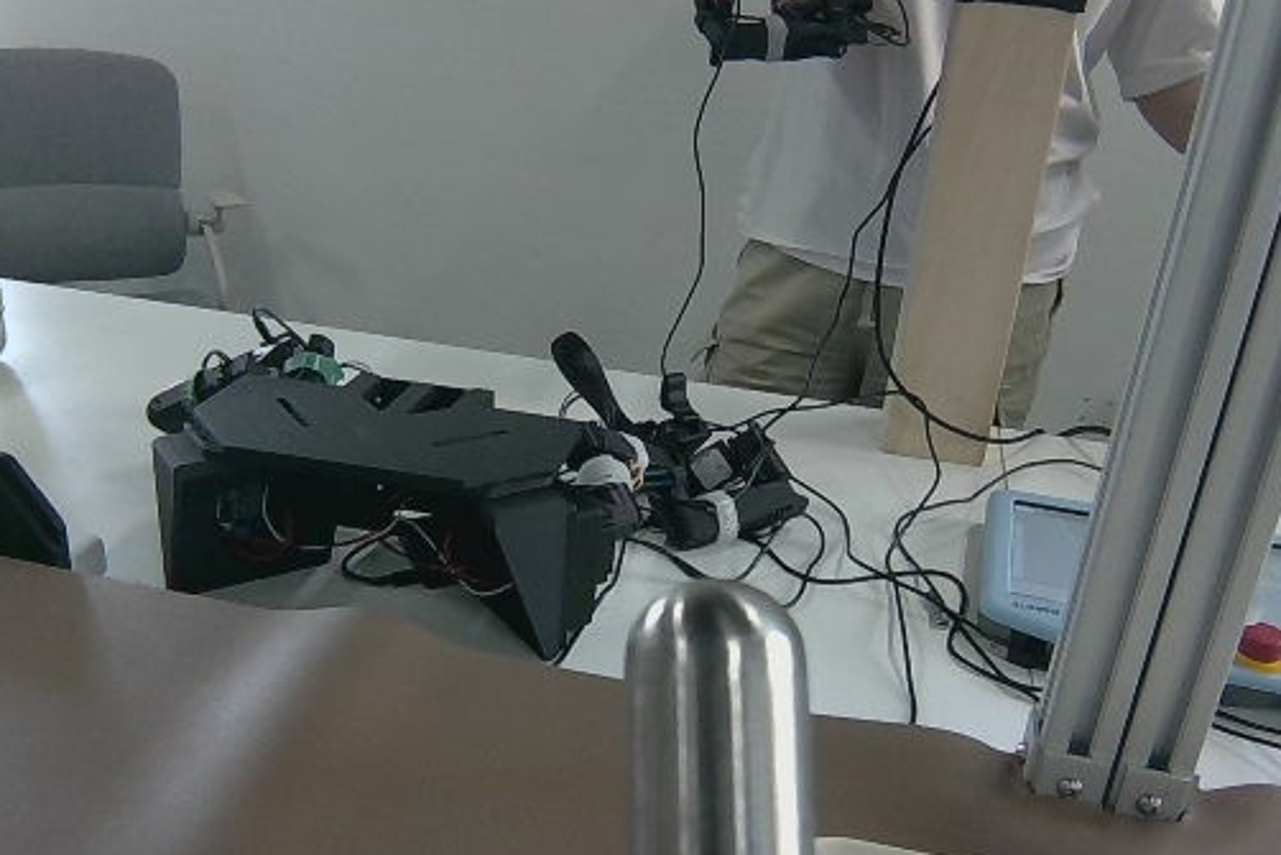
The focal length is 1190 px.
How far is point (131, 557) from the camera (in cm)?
83.2
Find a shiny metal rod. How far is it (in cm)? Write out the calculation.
Pixel: (713, 654)
Edges: (633, 828), (809, 823)
Apparent span = √((809 - 633)² + (828 - 823)²) = 176 px
Physical span ≈ 1.9 cm
Distance = focal length · physical span / apparent span = 1190 · 1.9 / 176 = 12.8 cm
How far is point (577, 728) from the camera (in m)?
0.528
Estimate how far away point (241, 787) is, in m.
0.478
